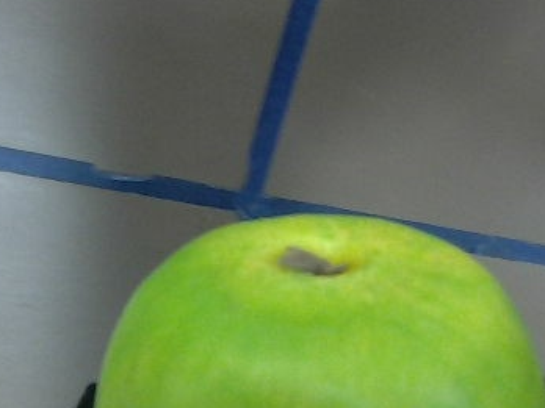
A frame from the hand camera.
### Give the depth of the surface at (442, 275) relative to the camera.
Roughly 179 mm

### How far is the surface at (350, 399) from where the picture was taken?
Roughly 137 mm

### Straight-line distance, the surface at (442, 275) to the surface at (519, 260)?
Roughly 159 mm

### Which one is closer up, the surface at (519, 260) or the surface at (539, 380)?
The surface at (539, 380)

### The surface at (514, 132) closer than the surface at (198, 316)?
Nope

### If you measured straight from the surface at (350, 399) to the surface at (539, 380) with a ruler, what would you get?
Roughly 52 mm

